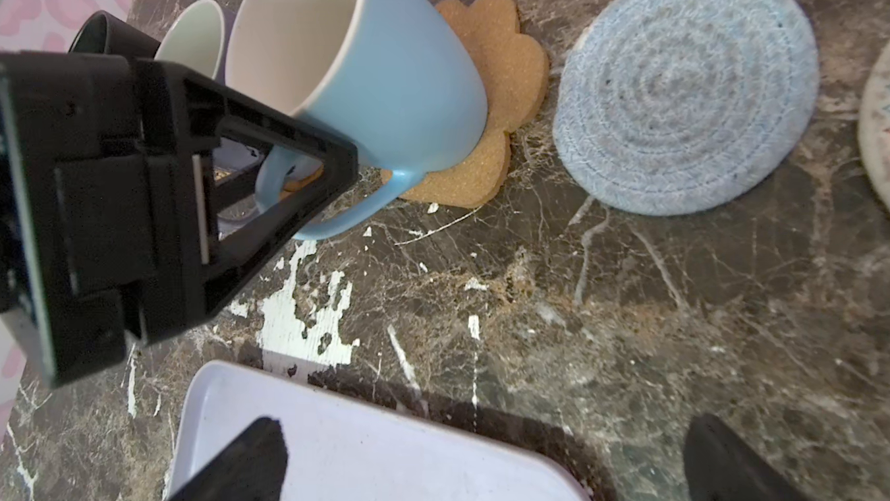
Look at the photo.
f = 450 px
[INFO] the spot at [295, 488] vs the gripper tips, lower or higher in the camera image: lower
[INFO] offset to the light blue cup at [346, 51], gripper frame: left: 4.3 centimeters, up: 5.8 centimeters and forward: 9.2 centimeters
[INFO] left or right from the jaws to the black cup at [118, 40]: left
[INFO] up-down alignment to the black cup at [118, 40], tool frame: up: 3.5 centimeters
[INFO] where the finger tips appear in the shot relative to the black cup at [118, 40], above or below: below
